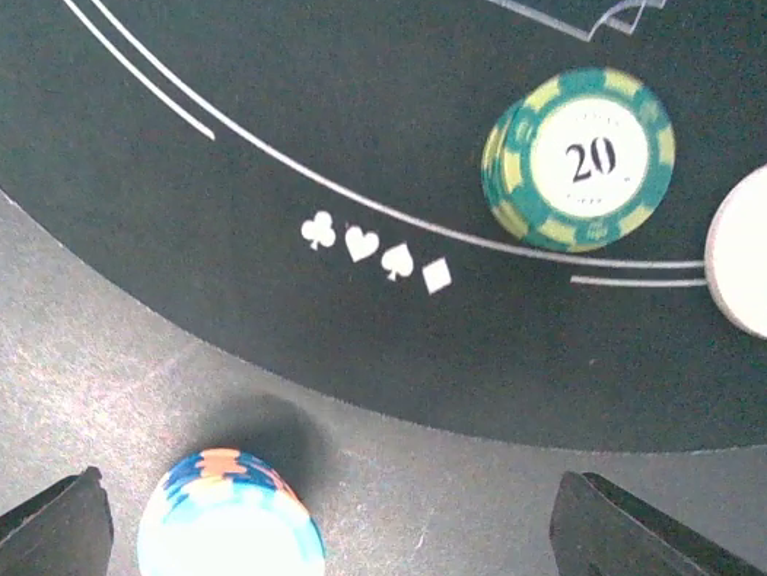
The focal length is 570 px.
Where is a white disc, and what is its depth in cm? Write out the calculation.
Position in the image: (747, 239)
Edge pixels: (745, 178), (745, 330)
Apparent size = 330 - 178 = 152 px
Actual size ≈ 3.9 cm
Depth = focal length × actual size / apparent size = 570 × 3.9 / 152 = 14.6 cm
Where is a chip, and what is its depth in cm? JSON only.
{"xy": [228, 541], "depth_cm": 12.5}
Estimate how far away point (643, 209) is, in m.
0.132
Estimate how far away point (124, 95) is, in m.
0.142
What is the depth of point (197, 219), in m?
0.146
